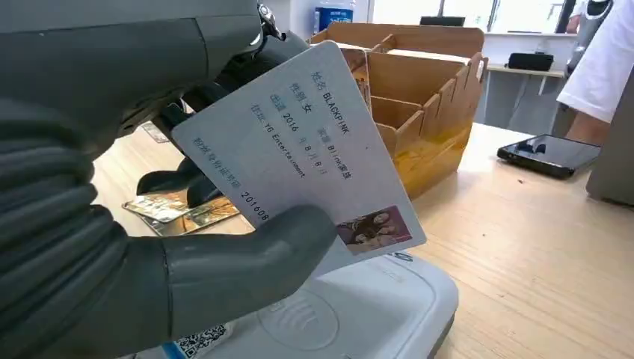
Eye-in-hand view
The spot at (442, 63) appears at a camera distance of 306 mm.
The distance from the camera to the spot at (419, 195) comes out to 299 mm.
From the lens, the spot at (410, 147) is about 248 mm away.
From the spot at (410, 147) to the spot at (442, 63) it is 115 mm.
